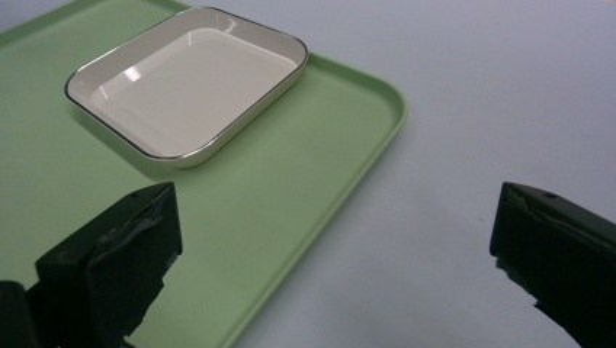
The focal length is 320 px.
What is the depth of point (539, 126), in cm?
21.9
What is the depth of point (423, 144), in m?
0.21
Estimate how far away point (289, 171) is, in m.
0.20
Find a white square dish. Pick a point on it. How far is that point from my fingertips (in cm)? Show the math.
Where the fingertips would meet: pixel (332, 192), depth ≈ 11.2 cm
White square dish: pixel (180, 86), depth ≈ 26.1 cm
Ahead = object depth - fingertip depth = 26.1 - 11.2 = 14.9 cm
Right of the fingertips ≈ -11.4 cm
Down from the fingertips ≈ -7.9 cm
Straight-line distance = sqrt(ahead^2 + right^2 + down^2) = sqrt(14.9^2 + (-11.4)^2 + (-7.9)^2) = 20.4 cm
